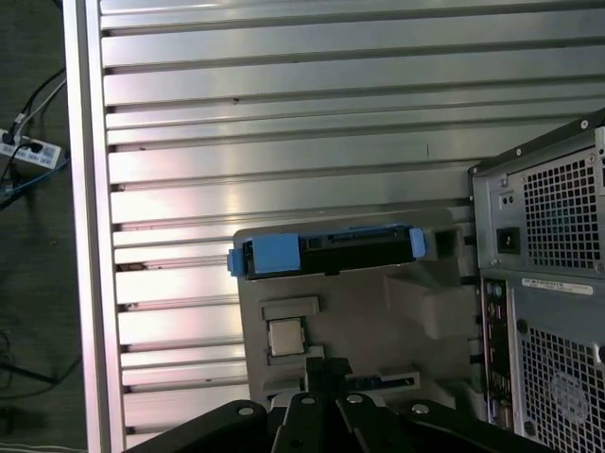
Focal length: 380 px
Input: how far away is the spot at [309, 89] from the camera in this shot
[1] 38.2 centimeters
[2] 13.5 centimeters
[3] 22.7 centimeters
[4] 8.0 centimeters
Output: 1
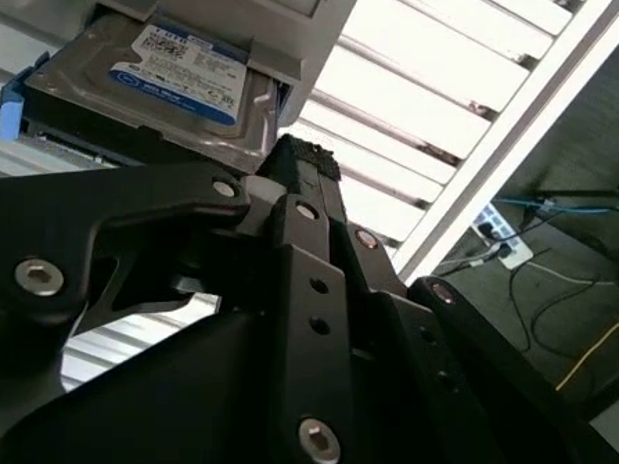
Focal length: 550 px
Input: how far away is the spot at [352, 215] from the camera in this shot
[1] 41.9 centimeters
[2] 22.1 centimeters
Output: 1
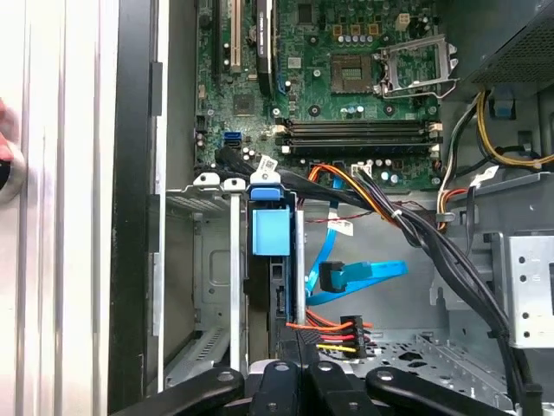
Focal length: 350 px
Input: how far away is the spot at [532, 19] from the camera in this shot
[1] 15.4 centimeters
[2] 22.5 centimeters
Output: 2
